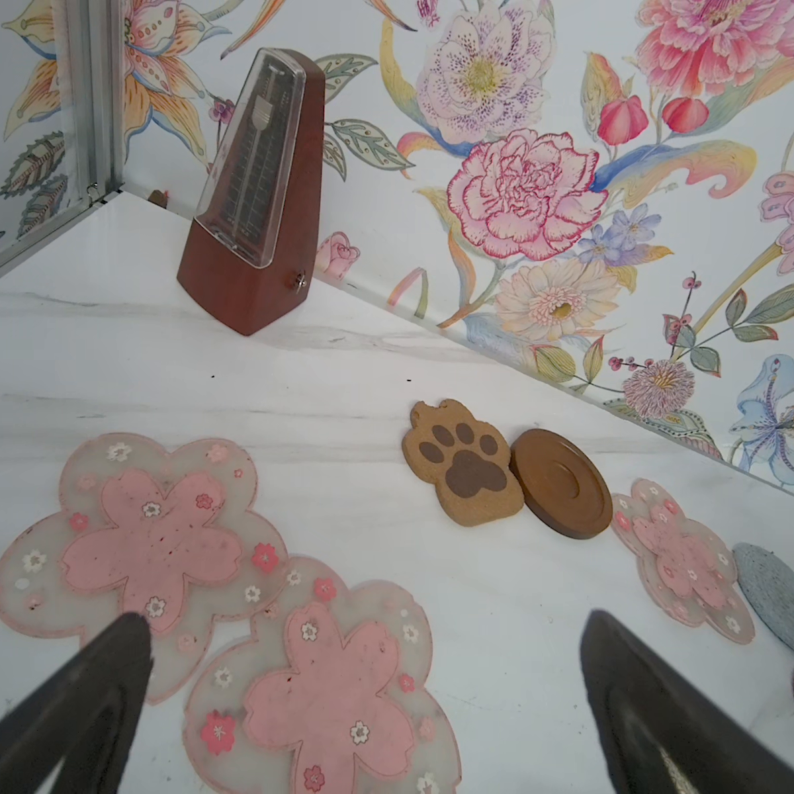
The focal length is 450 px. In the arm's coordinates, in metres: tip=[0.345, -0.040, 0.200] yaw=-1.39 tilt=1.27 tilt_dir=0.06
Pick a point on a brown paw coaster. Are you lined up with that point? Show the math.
Brown paw coaster: at (454, 448)
Spot straight below the gripper: (226, 772)
Gap right in the image ≈ 0.160 m
Gap up in the image ≈ 0.223 m
Image right, in the arm's axes = (cos(yaw), sin(yaw)) = (cos(-1.39), sin(-1.39)) = (0.180, -0.984)
Image up, in the arm's axes = (-sin(yaw), cos(yaw)) = (0.984, 0.180)
Move = gap right · image right + gap up · image up = 0.160 · (0.180, -0.984) + 0.223 · (0.984, 0.180) = (0.248, -0.117) m
Goal = tip + move = (0.345, -0.040) + (0.248, -0.117) = (0.593, -0.157) m
Distance to move = √(0.248² + (-0.117)²) = 0.274 m
Lined up (within 0.02 m)? 0.274 ≥ 0.02, so no
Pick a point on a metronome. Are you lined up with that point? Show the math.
Metronome: at (247, 266)
Spot straight below the gripper: (226, 772)
Gap right in the image ≈ -0.056 m (measured parallel to the ground, though from here the point appears right of the landing spot)
Gap up in the image ≈ 0.307 m
Image right, in the arm's axes = (cos(yaw), sin(yaw)) = (cos(-1.39), sin(-1.39)) = (0.180, -0.984)
Image up, in the arm's axes = (-sin(yaw), cos(yaw)) = (0.984, 0.180)
Move = gap right · image right + gap up · image up = -0.056 · (0.180, -0.984) + 0.307 · (0.984, 0.180) = (0.292, 0.110) m
Goal = tip + move = (0.345, -0.040) + (0.292, 0.110) = (0.637, 0.070) m
Distance to move = √(0.292² + 0.110²) = 0.312 m
Lined up (within 0.02 m)? 0.312 ≥ 0.02, so no
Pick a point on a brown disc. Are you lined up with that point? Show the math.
Brown disc: at (564, 486)
Spot straight below the gripper: (226, 772)
Gap right in the image ≈ 0.280 m
Gap up in the image ≈ 0.210 m
Image right, in the arm's axes = (cos(yaw), sin(yaw)) = (cos(-1.39), sin(-1.39)) = (0.180, -0.984)
Image up, in the arm's axes = (-sin(yaw), cos(yaw)) = (0.984, 0.180)
Move = gap right · image right + gap up · image up = 0.280 · (0.180, -0.984) + 0.210 · (0.984, 0.180) = (0.257, -0.238) m
Goal = tip + move = (0.345, -0.040) + (0.257, -0.238) = (0.602, -0.278) m
Distance to move = √(0.257² + (-0.238)²) = 0.350 m
Lined up (within 0.02 m)? 0.350 ≥ 0.02, so no
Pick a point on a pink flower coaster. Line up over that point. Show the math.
Pink flower coaster: at (158, 544)
Spot straight below the gripper: (226, 772)
Gap right in the image ≈ -0.063 m
Gap up in the image ≈ 0.101 m
Image right, in the arm's axes = (cos(yaw), sin(yaw)) = (cos(-1.39), sin(-1.39)) = (0.180, -0.984)
Image up, in the arm's axes = (-sin(yaw), cos(yaw)) = (0.984, 0.180)
Move = gap right · image right + gap up · image up = -0.063 · (0.180, -0.984) + 0.101 · (0.984, 0.180) = (0.088, 0.080) m
Goal = tip + move = (0.345, -0.040) + (0.088, 0.080) = (0.433, 0.040) m
Distance to move = √(0.088² + 0.080²) = 0.119 m
Lined up to begin with (within 0.02 m)? 0.119 ≥ 0.02, so no
